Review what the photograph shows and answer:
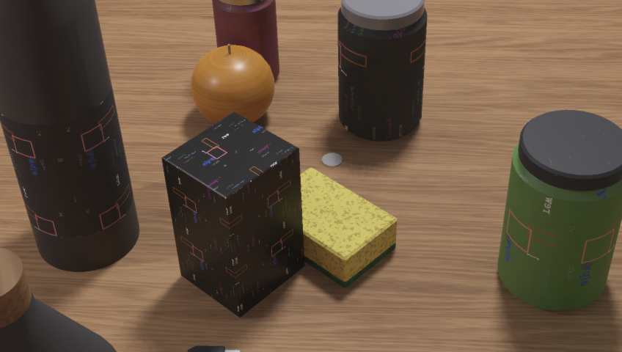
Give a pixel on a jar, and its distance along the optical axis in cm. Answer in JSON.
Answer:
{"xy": [562, 210], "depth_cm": 69.2}

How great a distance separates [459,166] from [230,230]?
282mm

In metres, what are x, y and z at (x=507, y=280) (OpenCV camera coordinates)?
(0.156, 0.083, 0.771)

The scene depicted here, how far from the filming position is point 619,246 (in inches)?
32.20

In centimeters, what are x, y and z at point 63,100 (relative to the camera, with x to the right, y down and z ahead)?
(-17.9, -5.4, 70.3)

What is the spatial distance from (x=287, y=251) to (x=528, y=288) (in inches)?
7.51

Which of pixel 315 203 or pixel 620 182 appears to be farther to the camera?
pixel 315 203

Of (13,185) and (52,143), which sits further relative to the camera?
(13,185)

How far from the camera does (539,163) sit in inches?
27.03

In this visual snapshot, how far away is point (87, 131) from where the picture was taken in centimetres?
73.0

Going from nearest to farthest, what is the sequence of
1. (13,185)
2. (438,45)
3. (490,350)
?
(490,350) < (13,185) < (438,45)

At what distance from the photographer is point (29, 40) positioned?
0.67 meters

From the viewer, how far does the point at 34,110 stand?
704mm

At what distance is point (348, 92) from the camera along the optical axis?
35.74 inches

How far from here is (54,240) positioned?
792 mm

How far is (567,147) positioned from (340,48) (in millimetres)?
267

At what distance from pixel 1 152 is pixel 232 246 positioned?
1.101 feet

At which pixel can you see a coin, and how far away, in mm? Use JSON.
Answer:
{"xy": [331, 160], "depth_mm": 912}

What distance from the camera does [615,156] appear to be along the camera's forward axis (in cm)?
68.9
